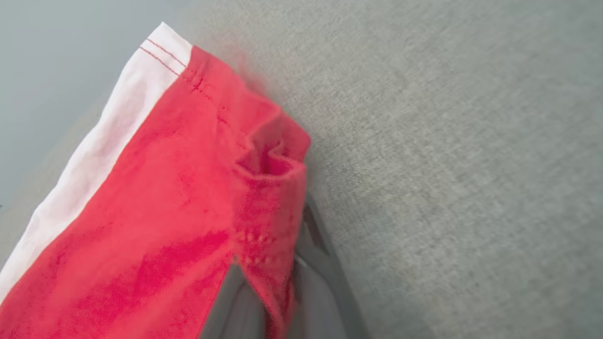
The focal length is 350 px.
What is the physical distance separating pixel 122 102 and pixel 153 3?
1.242 feet

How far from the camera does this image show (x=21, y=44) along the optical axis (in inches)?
19.81

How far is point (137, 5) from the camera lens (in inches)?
20.48

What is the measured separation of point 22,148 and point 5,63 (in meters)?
0.195

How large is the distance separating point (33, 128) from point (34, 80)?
0.366 ft

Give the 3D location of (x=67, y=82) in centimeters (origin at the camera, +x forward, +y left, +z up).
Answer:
(57.4, 40.8, 15.2)

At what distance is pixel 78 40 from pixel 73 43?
1.0cm

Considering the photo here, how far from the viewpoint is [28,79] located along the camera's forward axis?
21.52 inches

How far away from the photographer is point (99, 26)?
524 mm

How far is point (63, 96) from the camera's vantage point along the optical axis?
589 millimetres

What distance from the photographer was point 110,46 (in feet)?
1.813

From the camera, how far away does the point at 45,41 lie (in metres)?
0.513

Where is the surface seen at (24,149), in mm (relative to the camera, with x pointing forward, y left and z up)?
(644, 549, 40)

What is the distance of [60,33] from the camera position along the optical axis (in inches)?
20.12
